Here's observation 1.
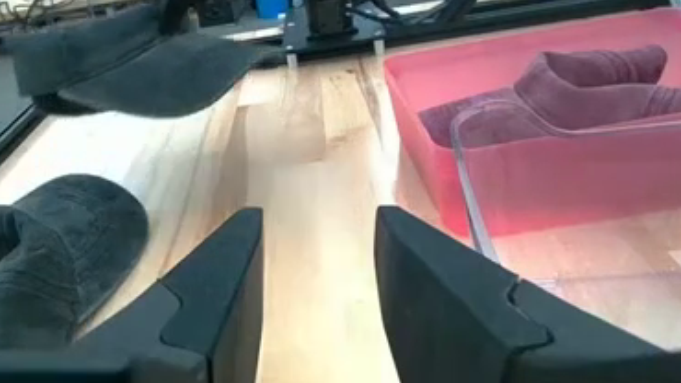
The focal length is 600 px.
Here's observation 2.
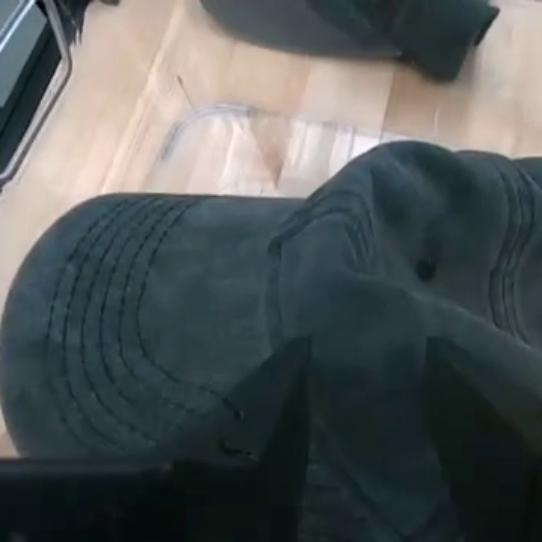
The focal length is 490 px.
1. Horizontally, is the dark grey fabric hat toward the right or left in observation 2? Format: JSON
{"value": "right"}
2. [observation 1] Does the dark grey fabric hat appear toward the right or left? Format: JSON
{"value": "left"}
